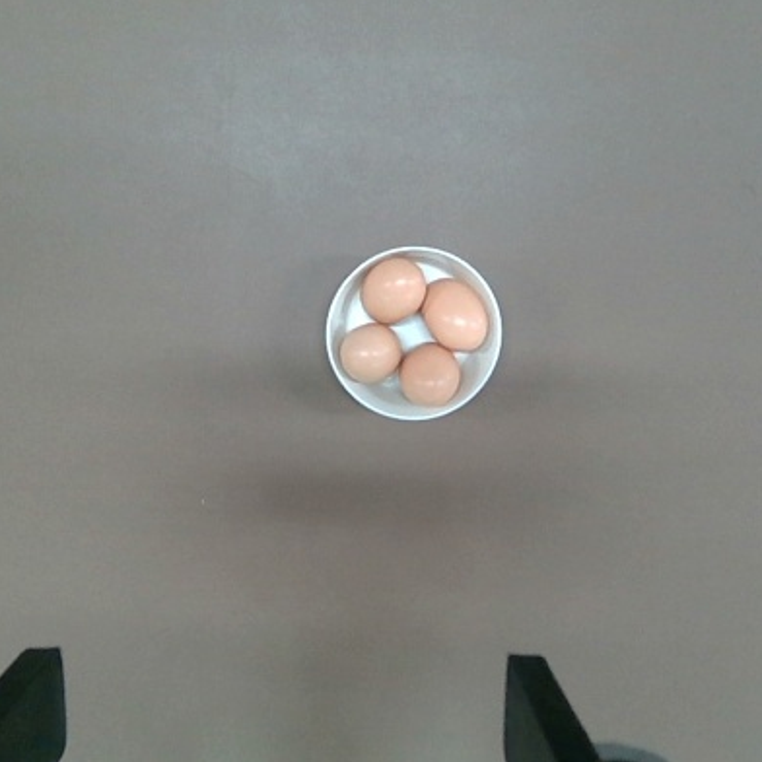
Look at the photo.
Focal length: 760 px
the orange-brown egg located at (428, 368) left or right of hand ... Right
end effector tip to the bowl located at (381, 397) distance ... 38.2 cm
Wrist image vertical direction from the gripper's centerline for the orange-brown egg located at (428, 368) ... Up
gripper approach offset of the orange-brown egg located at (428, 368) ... 36.4 cm
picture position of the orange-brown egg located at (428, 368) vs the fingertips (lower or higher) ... Higher
